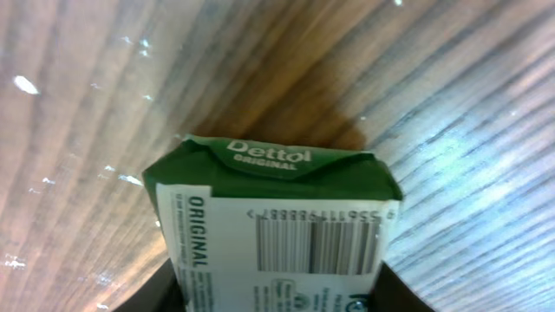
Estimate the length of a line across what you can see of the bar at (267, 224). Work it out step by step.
Physical size ≈ 4.8 cm
Edge pixels: (161, 224), (393, 224)
Apparent size = 393 − 161 = 232 px
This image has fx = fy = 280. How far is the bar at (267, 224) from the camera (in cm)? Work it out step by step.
Distance = focal length × physical size ÷ apparent size = 280 × 4.8 ÷ 232 = 5.8 cm
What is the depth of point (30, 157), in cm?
9.4
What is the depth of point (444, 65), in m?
0.068
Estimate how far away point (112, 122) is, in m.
0.085
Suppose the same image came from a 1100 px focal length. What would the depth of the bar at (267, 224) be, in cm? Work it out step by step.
Distance = focal length × physical size ÷ apparent size = 1100 × 4.8 ÷ 232 = 22.8 cm
